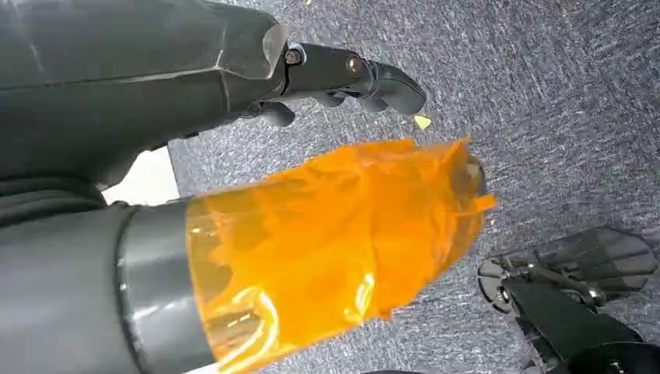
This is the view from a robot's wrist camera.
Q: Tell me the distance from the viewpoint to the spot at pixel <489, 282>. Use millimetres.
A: 537 millimetres.
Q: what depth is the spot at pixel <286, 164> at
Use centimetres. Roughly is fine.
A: 83 centimetres.
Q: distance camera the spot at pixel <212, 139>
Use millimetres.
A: 1031 millimetres.
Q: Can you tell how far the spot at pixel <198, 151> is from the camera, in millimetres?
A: 1088 millimetres.
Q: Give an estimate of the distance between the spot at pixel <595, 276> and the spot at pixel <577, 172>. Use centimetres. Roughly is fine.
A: 14 centimetres.
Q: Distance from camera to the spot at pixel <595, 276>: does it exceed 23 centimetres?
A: Yep.
